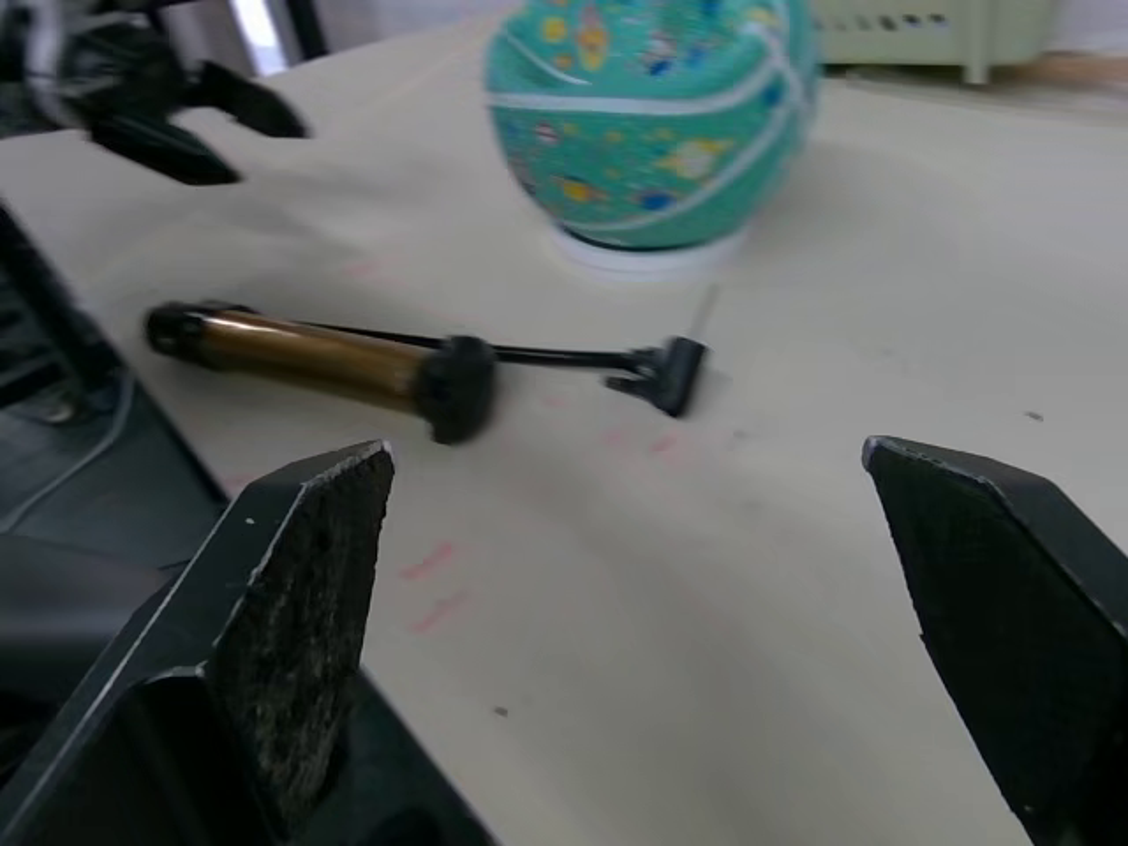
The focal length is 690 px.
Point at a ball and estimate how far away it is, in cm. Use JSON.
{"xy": [654, 115], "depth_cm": 28.6}
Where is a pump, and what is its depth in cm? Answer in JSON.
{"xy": [333, 356], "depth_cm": 29.6}
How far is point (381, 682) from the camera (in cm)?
21.0
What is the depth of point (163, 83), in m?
0.365
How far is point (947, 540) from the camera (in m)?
0.081
